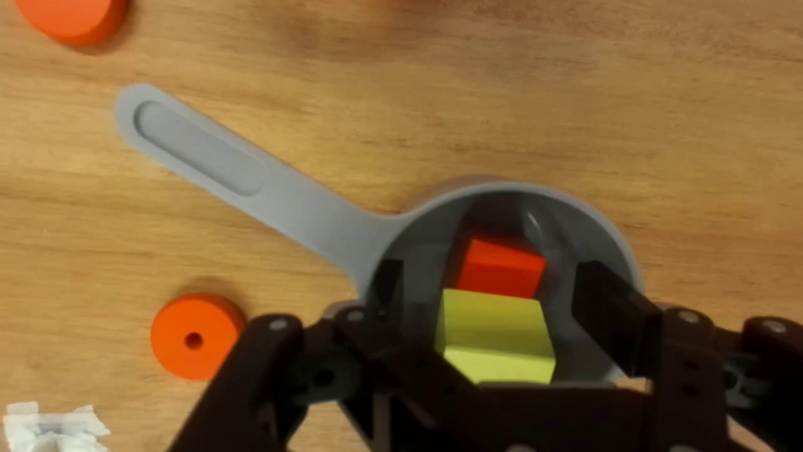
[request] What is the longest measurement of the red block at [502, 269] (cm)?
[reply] approximately 2.9 cm
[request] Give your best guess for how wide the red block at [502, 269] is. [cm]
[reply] approximately 1.9 cm
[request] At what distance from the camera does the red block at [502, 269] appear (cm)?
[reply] approximately 16.9 cm
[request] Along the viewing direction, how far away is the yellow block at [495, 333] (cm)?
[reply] approximately 15.1 cm
